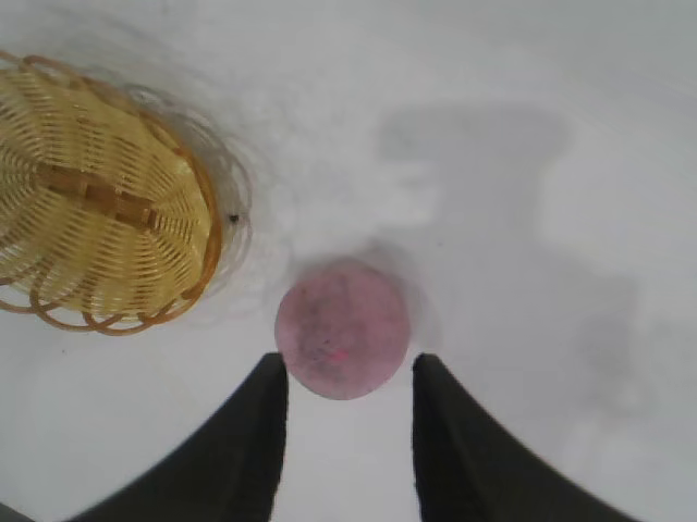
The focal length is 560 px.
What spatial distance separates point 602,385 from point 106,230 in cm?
27.0

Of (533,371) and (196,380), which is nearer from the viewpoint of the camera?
(533,371)

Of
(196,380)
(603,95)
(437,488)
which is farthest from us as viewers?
(196,380)

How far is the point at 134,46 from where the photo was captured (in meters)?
0.312

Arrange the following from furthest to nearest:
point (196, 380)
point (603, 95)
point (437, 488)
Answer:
point (196, 380)
point (603, 95)
point (437, 488)

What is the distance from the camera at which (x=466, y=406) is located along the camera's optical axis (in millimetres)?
98

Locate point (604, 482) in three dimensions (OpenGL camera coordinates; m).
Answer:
(0.126, -0.116, -0.282)

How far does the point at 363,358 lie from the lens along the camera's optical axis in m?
0.269

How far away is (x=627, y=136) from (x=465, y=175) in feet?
0.250

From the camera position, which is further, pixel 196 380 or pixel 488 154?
pixel 196 380

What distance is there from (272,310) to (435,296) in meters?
0.090

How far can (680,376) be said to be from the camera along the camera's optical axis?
0.270 m

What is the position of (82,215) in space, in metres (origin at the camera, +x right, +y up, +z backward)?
(-0.148, 0.019, -0.309)

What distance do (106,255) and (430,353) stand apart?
182 mm

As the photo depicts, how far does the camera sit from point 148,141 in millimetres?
283

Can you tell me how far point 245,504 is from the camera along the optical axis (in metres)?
0.082

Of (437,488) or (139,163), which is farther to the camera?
(139,163)

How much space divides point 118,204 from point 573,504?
0.941 ft

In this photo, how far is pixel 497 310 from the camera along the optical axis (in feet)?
0.934

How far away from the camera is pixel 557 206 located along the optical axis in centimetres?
27.5

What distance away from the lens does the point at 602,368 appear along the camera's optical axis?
10.90 inches

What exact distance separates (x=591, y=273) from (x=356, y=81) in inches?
5.99

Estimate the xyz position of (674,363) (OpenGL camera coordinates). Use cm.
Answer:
(15.5, -5.5, -27.0)
